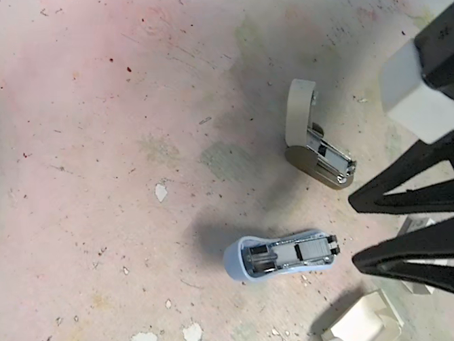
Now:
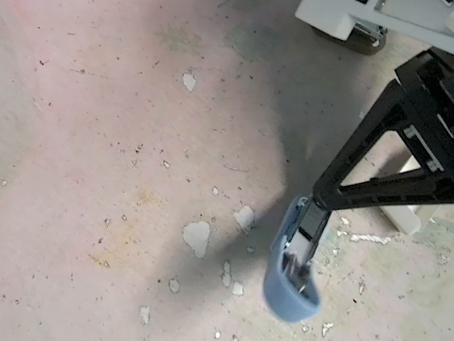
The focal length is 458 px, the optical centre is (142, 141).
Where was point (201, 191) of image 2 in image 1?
[154, 303]
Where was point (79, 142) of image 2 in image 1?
[45, 237]
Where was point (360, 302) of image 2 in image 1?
out of view
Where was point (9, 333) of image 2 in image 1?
out of view
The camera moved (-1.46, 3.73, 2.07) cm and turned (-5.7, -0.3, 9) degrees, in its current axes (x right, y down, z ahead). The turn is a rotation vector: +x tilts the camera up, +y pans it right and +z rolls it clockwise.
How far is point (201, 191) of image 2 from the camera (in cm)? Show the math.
Same point in image 1: (154, 303)
Lens distortion: small, but non-square pixels can throw off triangulation
Depth by eye ≈ 29.5 cm
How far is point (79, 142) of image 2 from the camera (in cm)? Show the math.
Same point in image 1: (45, 237)
Lens distortion: small, but non-square pixels can throw off triangulation
Depth by eye ≈ 28.6 cm
